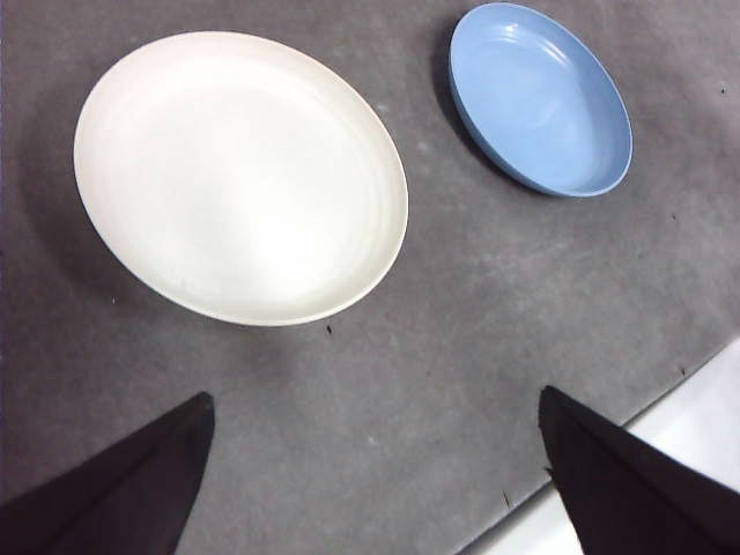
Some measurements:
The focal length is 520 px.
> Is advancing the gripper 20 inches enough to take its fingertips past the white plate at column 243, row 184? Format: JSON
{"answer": true}
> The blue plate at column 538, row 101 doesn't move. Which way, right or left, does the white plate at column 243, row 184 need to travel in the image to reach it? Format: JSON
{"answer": "right"}
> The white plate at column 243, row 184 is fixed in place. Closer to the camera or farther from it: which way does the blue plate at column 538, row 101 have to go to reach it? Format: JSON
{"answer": "closer"}
